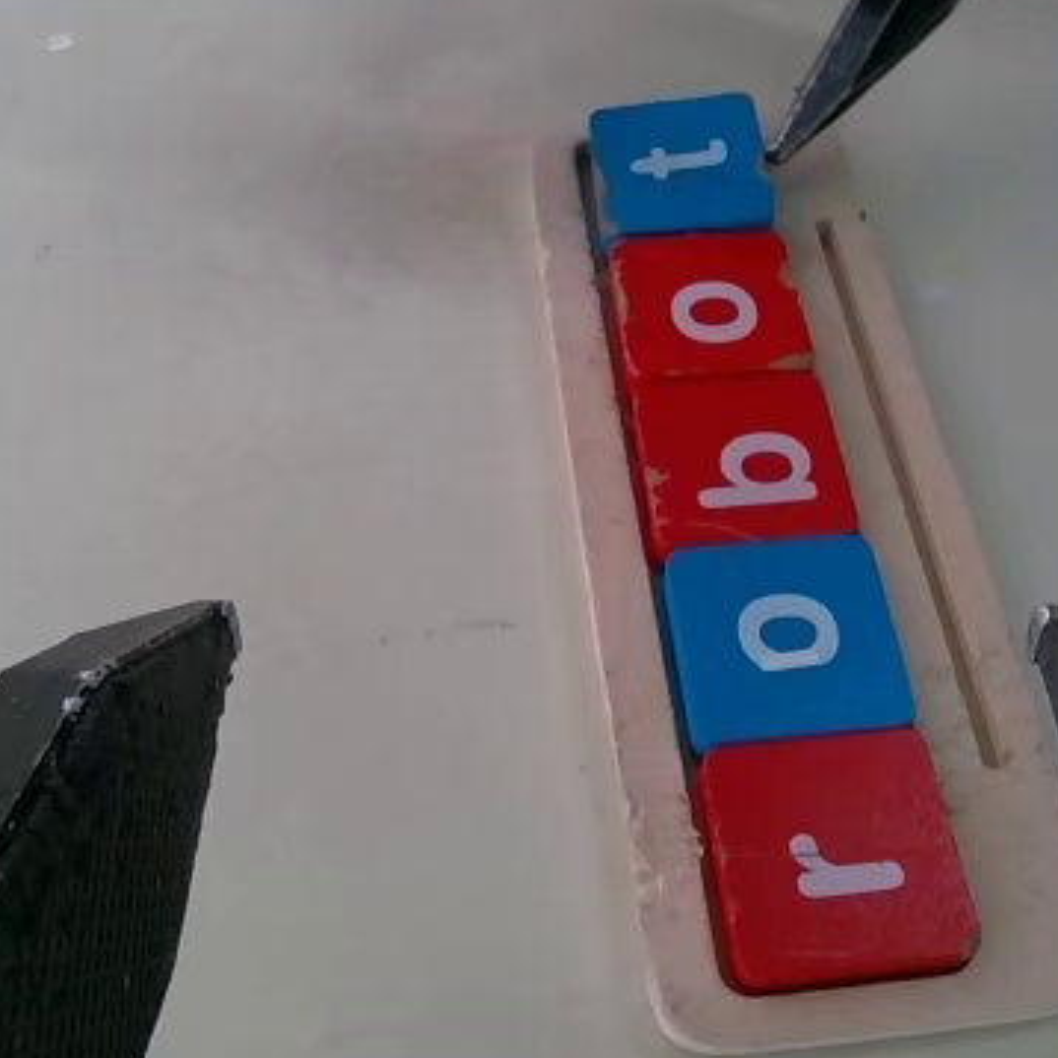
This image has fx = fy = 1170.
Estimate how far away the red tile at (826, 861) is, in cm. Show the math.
Real size ≈ 3.2 cm
Edges: (712, 874), (956, 848)
Size in the image = √((956 − 712)² + (874 − 848)²) = 245 px
Distance = focal length × real size ÷ size in the image = 1170 × 3.2 ÷ 245 = 15.3 cm
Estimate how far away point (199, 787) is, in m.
0.095
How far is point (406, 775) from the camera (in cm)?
16.0
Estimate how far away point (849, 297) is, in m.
0.204
